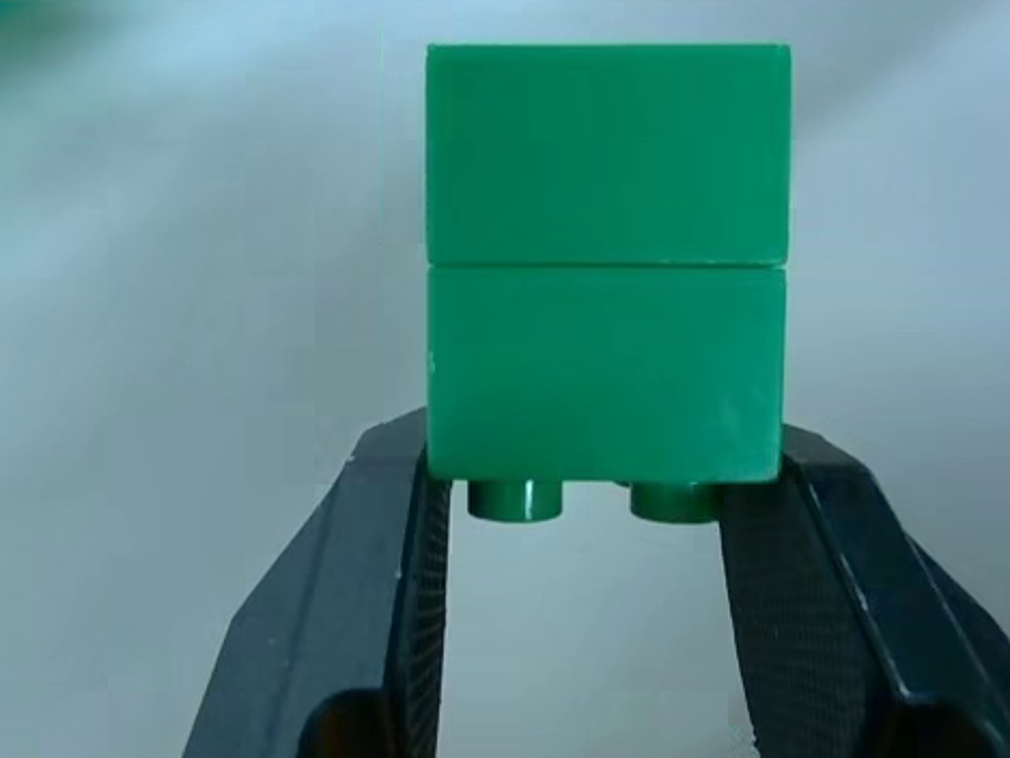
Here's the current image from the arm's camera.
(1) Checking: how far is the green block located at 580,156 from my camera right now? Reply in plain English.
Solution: From the viewpoint of this photo, the green block located at 580,156 is 78 mm away.
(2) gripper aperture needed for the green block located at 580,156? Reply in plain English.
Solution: To fit around the green block located at 580,156, the fingers should spread 20 mm.
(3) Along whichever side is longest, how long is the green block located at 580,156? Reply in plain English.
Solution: The maximum extent of the green block located at 580,156 is roughly 33 mm.
